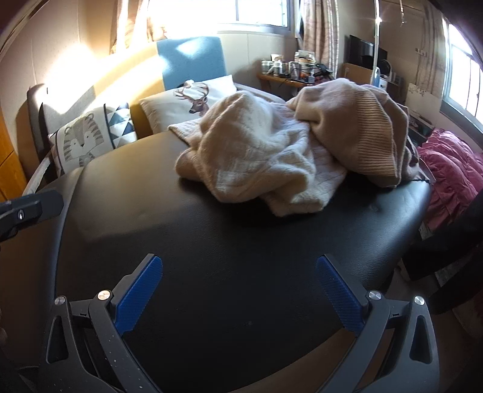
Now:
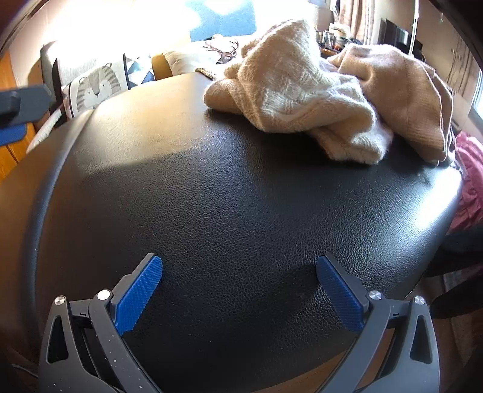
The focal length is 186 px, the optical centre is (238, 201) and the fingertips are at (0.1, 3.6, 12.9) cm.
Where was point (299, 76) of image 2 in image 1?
[244, 154]
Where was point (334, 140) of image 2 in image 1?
[279, 200]
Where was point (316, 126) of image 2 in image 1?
[260, 194]
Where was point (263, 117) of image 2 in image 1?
[218, 193]
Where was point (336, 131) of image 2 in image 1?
[279, 193]
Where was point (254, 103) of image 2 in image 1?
[210, 182]
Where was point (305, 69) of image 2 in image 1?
[248, 146]
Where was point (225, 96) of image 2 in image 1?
[191, 169]
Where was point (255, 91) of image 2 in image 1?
[210, 173]
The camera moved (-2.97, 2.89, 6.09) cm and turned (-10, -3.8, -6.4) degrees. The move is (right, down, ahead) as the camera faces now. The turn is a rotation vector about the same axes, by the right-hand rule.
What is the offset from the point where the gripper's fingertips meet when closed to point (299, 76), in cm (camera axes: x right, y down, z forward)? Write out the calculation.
In image 1: (244, 154)
Lens distortion: too large to triangulate
Depth: about 14.2 cm
Right of the camera: about 5.9 cm
Down from the camera: about -12.0 cm
From the fingertips = (right, down, depth) - fingertips = (5.9, -12.0, 14.2) - (0.1, 3.6, 12.9) = (5.8, -15.6, 1.3) cm
Between the fingers? no
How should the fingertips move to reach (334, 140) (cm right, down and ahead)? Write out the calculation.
In image 1: (279, 200)
Lens distortion: too large to triangulate
Depth: about 16.0 cm
Right of the camera: about 9.7 cm
Down from the camera: about -6.1 cm
From the fingertips = (right, down, depth) - fingertips = (9.7, -6.1, 16.0) - (0.1, 3.6, 12.9) = (9.6, -9.7, 3.1) cm
Between the fingers? no
